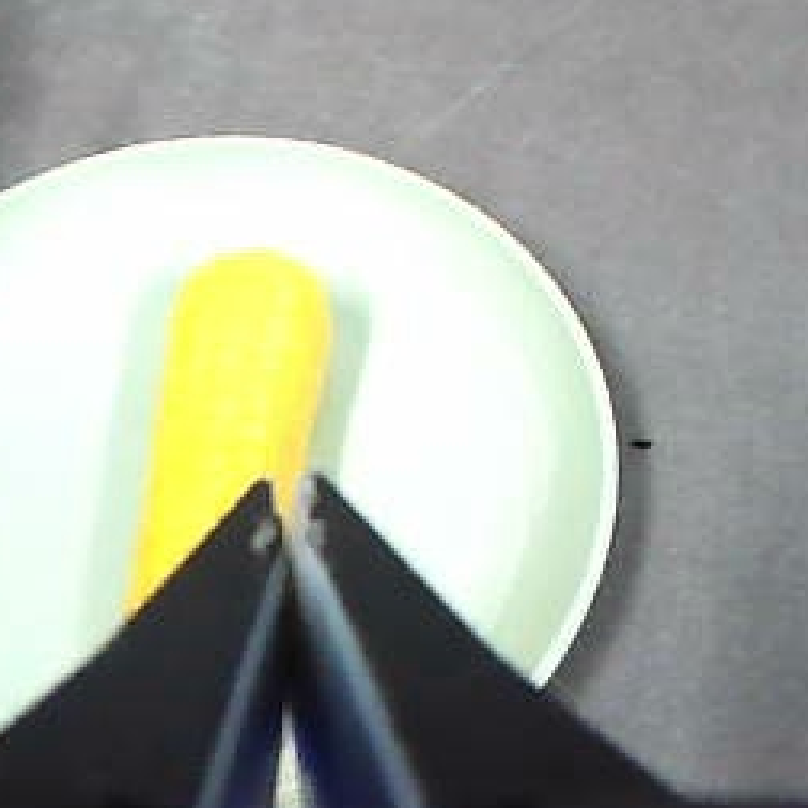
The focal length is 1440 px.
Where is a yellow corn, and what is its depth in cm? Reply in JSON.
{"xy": [248, 328], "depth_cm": 34.6}
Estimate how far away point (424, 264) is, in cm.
38.9
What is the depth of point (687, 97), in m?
0.441
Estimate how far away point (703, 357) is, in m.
0.380
